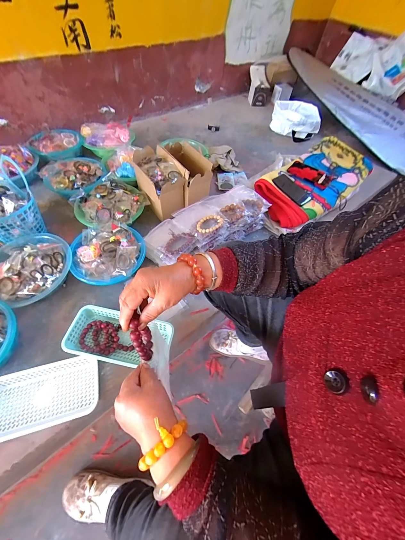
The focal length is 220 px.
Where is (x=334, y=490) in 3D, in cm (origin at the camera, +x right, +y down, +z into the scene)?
(12.3, 20.5, 20.1)

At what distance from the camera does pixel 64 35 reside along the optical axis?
0.926 m

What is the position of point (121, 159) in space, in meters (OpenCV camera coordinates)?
(-0.339, -0.460, 0.899)

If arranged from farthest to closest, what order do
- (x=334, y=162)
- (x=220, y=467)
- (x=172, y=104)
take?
1. (x=172, y=104)
2. (x=334, y=162)
3. (x=220, y=467)

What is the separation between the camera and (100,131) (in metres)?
1.018

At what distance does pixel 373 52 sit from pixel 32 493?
2.695 m

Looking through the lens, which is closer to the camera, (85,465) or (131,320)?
(131,320)

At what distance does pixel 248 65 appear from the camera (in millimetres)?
1575

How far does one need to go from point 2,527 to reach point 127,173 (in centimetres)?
110.5

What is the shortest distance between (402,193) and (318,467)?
0.942ft

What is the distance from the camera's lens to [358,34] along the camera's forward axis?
1400 mm

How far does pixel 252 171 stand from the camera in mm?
1070

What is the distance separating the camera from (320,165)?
0.968 m

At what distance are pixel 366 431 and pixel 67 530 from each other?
775 mm

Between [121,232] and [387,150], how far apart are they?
1.568 metres

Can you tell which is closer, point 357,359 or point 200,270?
point 357,359

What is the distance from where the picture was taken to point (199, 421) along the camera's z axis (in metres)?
0.669

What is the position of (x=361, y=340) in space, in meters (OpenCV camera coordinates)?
(0.160, 0.071, 0.217)

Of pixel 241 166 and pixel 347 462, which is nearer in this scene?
pixel 347 462

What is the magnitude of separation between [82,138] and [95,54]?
38.7cm

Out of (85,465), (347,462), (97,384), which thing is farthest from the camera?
(85,465)

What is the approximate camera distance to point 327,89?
1325mm

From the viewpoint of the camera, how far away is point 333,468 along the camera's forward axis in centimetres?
20.2
